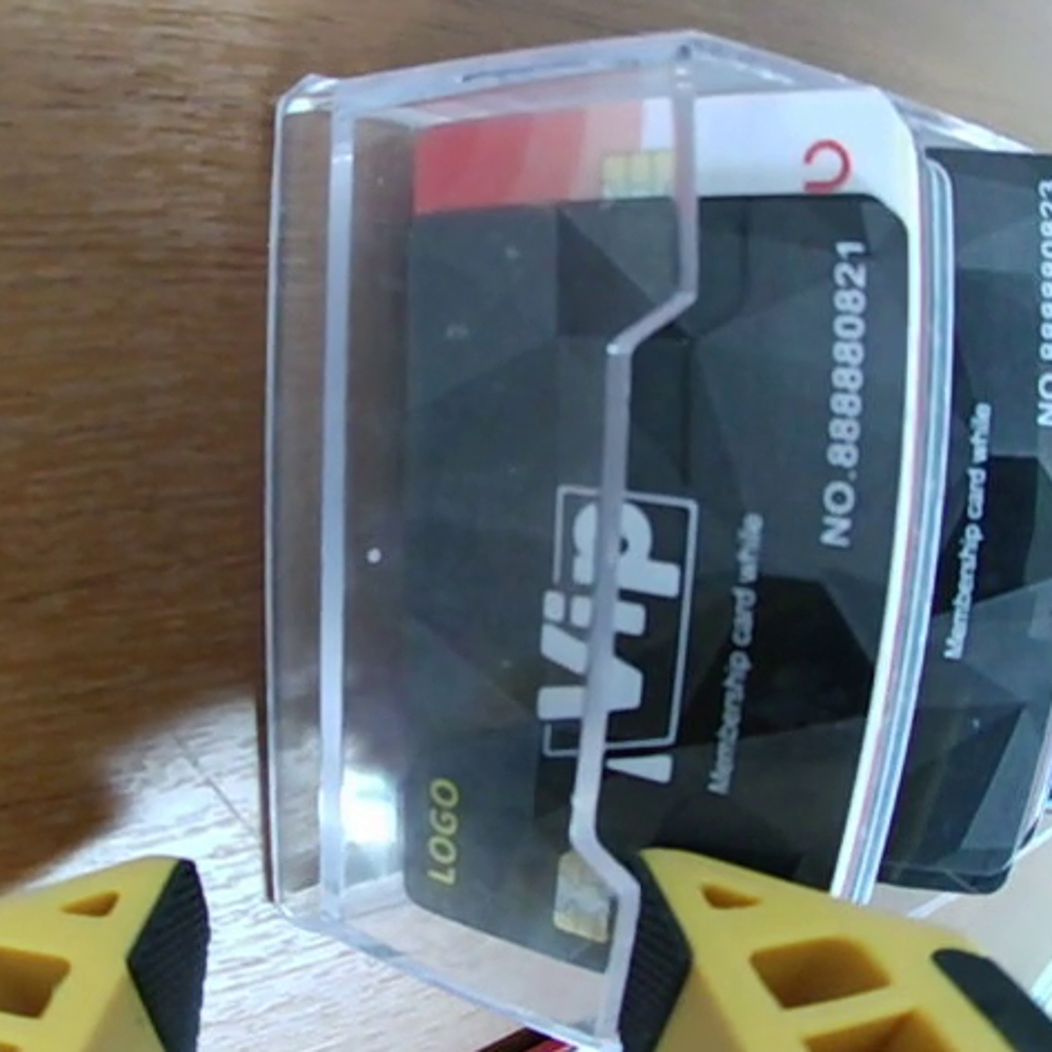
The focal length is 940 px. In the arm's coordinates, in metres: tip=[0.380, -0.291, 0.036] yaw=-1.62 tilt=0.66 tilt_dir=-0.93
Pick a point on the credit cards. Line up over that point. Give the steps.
Credit cards: pixel (730, 457)
Spot straight below the gripper: (402, 843)
Gap right in the image ≈ 0.014 m
Gap up in the image ≈ 0.047 m
Image right, in the arm's axes = (cos(yaw), sin(yaw)) = (cos(-1.62), sin(-1.62)) = (-0.049, -0.999)
Image up, in the arm's axes = (-sin(yaw), cos(yaw)) = (0.999, -0.049)
Move = gap right × image right + gap up × image up = 0.014 × (-0.049, -0.999) + 0.047 × (0.999, -0.049) = (0.046, -0.016) m
New position = tip + move = (0.380, -0.291) + (0.046, -0.016) = (0.426, -0.307) m
Length of the move = √(0.046² + (-0.016)²) = 0.049 m
Lined up to begin with (within 0.02 m)? 0.049 ≥ 0.02, so no
